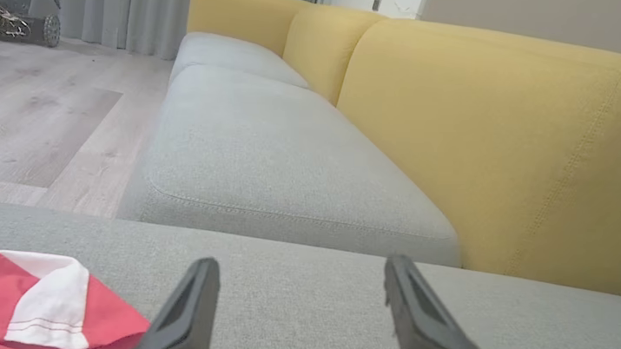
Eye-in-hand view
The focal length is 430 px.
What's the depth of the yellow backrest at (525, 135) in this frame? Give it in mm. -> About 726 mm
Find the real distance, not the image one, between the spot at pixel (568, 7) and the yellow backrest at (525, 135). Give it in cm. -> About 61.4 cm
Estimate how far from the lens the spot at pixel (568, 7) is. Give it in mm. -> About 1132 mm
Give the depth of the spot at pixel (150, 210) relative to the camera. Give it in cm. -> About 58.6 cm
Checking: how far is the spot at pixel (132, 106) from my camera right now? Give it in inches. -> About 81.5 in
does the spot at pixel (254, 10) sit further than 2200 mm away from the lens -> Yep
